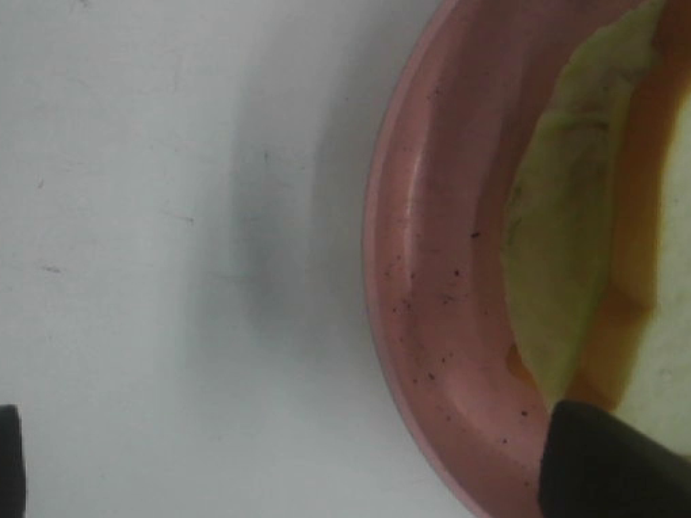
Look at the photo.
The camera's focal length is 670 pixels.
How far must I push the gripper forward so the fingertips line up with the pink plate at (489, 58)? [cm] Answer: 10.1
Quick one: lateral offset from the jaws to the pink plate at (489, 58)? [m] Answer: right by 0.061
